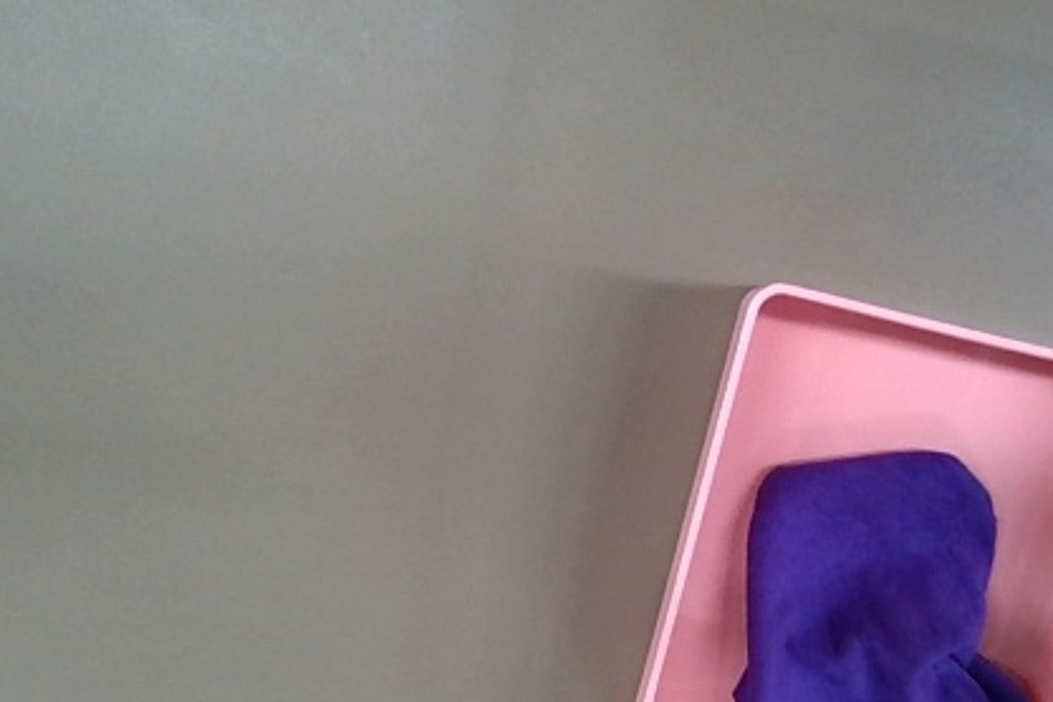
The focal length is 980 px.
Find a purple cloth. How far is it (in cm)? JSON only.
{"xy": [869, 688], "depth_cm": 55.5}
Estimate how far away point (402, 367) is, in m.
0.548
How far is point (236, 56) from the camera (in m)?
0.510
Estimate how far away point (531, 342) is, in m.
0.542
